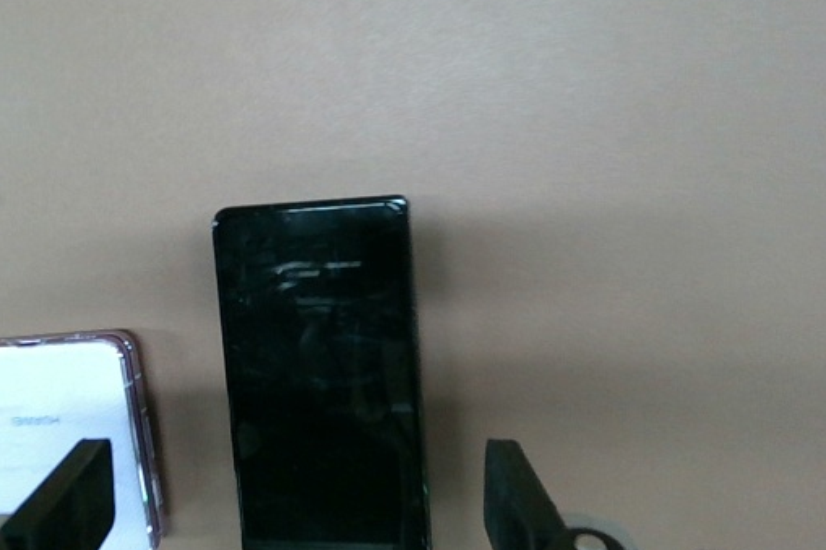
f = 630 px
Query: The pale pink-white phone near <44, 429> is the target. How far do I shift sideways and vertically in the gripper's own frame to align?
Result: left by 10.1 centimeters, down by 2.5 centimeters
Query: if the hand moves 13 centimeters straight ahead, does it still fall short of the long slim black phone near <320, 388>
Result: no
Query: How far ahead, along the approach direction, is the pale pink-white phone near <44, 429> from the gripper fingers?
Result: 7.0 centimeters
